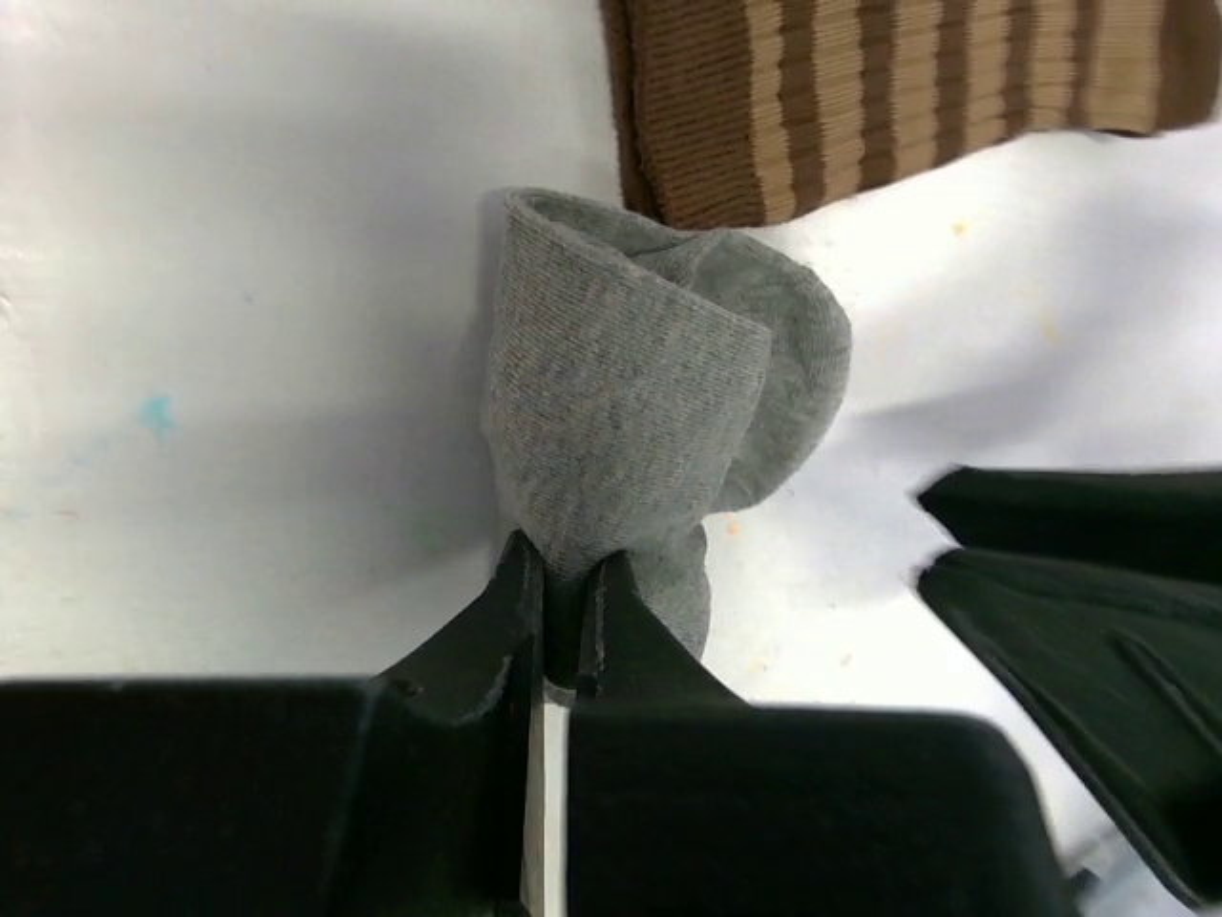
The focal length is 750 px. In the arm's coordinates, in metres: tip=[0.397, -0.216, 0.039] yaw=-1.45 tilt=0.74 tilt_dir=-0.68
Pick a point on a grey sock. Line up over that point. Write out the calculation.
Grey sock: at (669, 373)
Where the gripper would land: (515, 500)
Offset right in the picture ≈ 0.006 m
Offset up in the picture ≈ 0.041 m
Picture right, in the arm's axes = (cos(yaw), sin(yaw)) = (cos(-1.45), sin(-1.45)) = (0.121, -0.993)
Picture up, in the arm's axes = (-sin(yaw), cos(yaw)) = (0.993, 0.121)
Move = offset right × picture right + offset up × picture up = 0.006 × (0.121, -0.993) + 0.041 × (0.993, 0.121) = (0.041, -0.001) m
Target = tip + move = (0.397, -0.216) + (0.041, -0.001) = (0.438, -0.217) m
Length of the move = √(0.041² + (-0.001)²) = 0.041 m
Lined up before moving (within 0.02 m)? 0.041 ≥ 0.02, so no
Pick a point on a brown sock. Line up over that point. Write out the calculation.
Brown sock: at (760, 109)
Where the gripper would land: (515, 500)
Offset right in the picture ≈ 0.052 m
Offset up in the picture ≈ 0.082 m
Picture right, in the arm's axes = (cos(yaw), sin(yaw)) = (cos(-1.45), sin(-1.45)) = (0.121, -0.993)
Picture up, in the arm's axes = (-sin(yaw), cos(yaw)) = (0.993, 0.121)
Move = offset right × picture right + offset up × picture up = 0.052 × (0.121, -0.993) + 0.082 × (0.993, 0.121) = (0.088, -0.042) m
Target = tip + move = (0.397, -0.216) + (0.088, -0.042) = (0.485, -0.258) m
Length of the move = √(0.088² + (-0.042)²) = 0.098 m
Lined up before moving (within 0.02 m)? 0.098 ≥ 0.02, so no
